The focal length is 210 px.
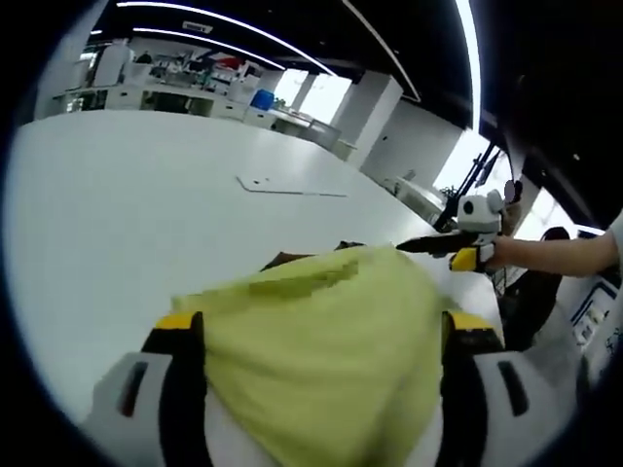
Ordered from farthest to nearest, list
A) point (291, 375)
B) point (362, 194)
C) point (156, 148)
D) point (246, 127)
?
point (246, 127), point (362, 194), point (156, 148), point (291, 375)

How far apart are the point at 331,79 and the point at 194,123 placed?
6.429 meters

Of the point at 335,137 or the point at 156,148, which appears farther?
the point at 335,137

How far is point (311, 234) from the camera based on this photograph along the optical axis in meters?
0.295

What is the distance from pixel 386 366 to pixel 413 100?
6.121 m

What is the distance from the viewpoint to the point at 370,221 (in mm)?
461

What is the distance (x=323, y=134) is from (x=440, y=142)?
3.485m

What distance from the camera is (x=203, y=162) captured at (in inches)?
12.77

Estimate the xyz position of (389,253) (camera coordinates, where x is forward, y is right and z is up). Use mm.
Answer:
(335, 118, -44)

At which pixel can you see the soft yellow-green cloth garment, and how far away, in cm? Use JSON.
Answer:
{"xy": [322, 341], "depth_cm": 15.2}

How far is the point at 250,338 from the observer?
12.6 cm

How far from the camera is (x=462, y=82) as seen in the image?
229.4 cm

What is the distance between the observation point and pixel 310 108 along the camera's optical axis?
5694 millimetres

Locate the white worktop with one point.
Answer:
(118, 195)

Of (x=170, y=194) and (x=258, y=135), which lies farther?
(x=258, y=135)

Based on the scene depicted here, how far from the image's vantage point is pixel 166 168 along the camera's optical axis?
9.90 inches

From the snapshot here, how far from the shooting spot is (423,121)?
4360mm

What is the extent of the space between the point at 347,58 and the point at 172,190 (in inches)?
221.32

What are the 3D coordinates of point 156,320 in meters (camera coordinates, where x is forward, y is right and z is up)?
(0.099, -0.117, -0.066)
